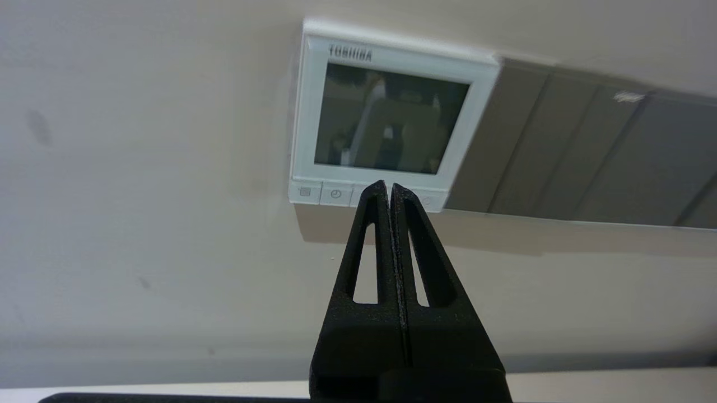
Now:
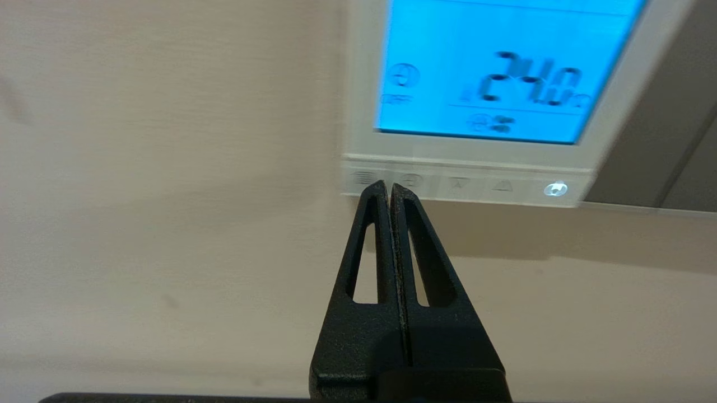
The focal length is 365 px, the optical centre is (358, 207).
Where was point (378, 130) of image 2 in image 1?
[315, 162]
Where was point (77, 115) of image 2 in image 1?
[93, 141]
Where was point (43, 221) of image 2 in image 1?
[47, 218]
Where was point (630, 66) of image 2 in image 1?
[461, 132]
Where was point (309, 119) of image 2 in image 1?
[267, 151]
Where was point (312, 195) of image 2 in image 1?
[267, 201]
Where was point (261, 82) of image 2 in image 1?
[236, 126]
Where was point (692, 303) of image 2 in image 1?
[526, 276]
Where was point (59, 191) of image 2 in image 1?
[66, 195]
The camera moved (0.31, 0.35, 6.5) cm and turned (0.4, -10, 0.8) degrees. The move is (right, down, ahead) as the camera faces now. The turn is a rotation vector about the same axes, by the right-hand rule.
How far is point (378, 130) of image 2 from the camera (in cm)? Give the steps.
Same point in image 1: (315, 162)
Lens distortion: small
With the camera's turn undone = (315, 162) rotated by (-0.4, 10, -0.8) degrees = (378, 165)
Disparity in y = 165 − 130 = 35 px
Pixels from centre = 165 − 207 = -42 px
Depth = (focal length × move down − pixels from centre × move ahead) / disparity = (365 × 0.35 − (-42) × 6.5) / 35 = (127.75 − (-273)) / 35 = 400.75 / 35 = 11.4 cm
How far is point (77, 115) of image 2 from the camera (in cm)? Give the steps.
Same point in image 1: (93, 141)
Lens distortion: small
With the camera's turn undone = (93, 141) rotated by (-0.4, 10, -0.8) degrees = (180, 153)
Disparity in x = 180 − 77 = 103 px
Pixels from centre = 180 − 358 = -178 px
Depth = (focal length × move right − pixels from centre × move ahead) / disparity = (365 × 0.31 − (-178) × 6.5) / 103 = (113.15 − (-1157)) / 103 = 1270.15 / 103 = 12.3 cm
